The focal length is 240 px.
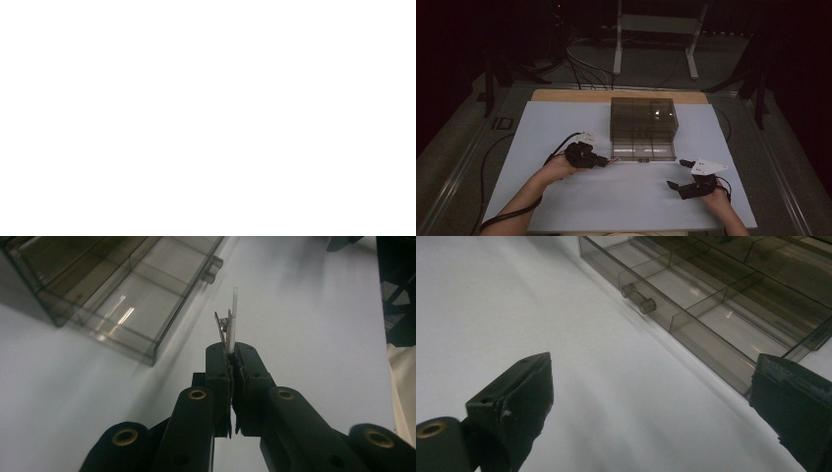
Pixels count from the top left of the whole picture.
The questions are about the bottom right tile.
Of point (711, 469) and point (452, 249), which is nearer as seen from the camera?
point (711, 469)

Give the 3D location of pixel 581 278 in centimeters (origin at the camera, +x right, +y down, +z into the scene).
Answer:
(-4.3, -7.7, 23.8)

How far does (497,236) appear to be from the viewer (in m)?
0.293

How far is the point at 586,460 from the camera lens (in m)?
0.128

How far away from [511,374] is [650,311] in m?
0.136

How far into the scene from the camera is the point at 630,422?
0.465 ft

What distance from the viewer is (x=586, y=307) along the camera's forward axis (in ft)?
0.688

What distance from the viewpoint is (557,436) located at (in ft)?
0.446

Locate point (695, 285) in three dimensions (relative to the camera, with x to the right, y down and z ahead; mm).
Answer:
(71, -68, 233)

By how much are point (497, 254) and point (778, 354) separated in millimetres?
296

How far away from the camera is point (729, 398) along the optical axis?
0.502ft

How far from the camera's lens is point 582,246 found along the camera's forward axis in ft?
0.818

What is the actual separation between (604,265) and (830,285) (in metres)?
0.178

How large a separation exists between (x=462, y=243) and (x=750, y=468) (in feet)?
1.179

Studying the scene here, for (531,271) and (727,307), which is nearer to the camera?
(727,307)

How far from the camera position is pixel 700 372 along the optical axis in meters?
0.166

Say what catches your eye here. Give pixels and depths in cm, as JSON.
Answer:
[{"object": "drawer", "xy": [700, 303], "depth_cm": 20.8}, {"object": "round knob", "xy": [640, 298], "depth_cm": 19.5}]

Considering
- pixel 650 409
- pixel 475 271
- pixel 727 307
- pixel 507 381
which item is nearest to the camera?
pixel 507 381
